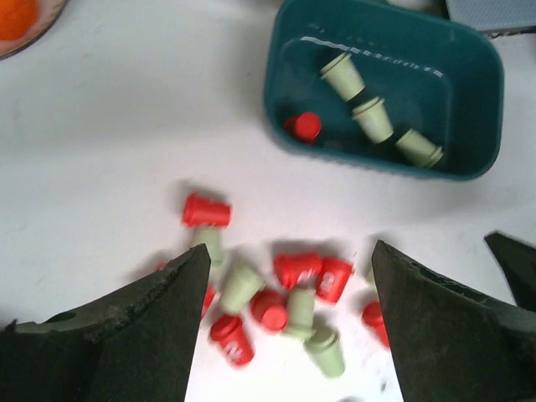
Prompt: xyz of the pale green tapered plastic capsule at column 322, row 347 relative to the camera, in cm, axes x right, y down, z forward.
Response: (5.2, 13.8, 31.2)

Prompt: Give me the signed offset of the paper cup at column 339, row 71 from the camera along each of the axes x right, y down, z forward, in cm.
Response: (7.5, -13.7, 34.3)

